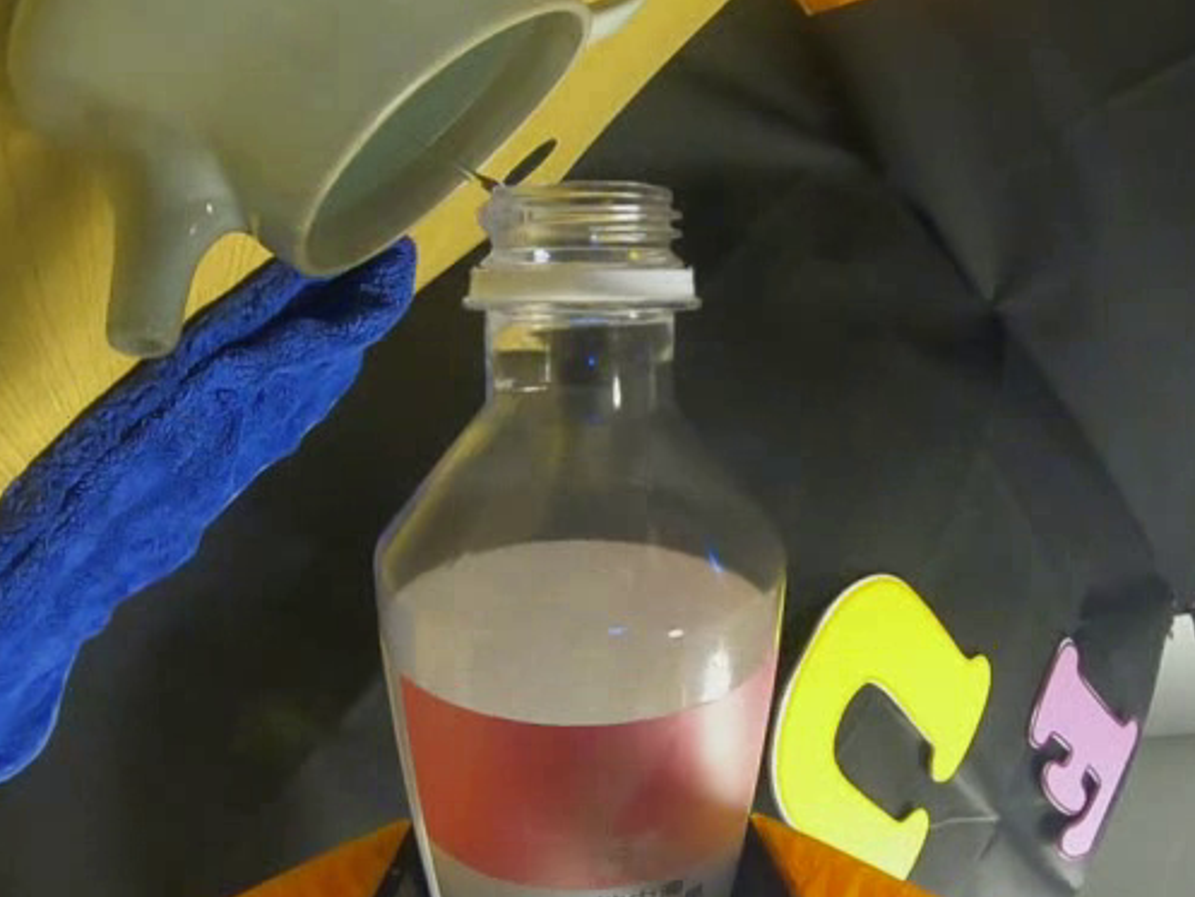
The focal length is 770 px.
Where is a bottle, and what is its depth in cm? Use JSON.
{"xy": [575, 551], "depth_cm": 8.9}
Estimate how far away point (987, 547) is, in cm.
76.7
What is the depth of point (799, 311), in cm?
68.1
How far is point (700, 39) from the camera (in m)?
0.62
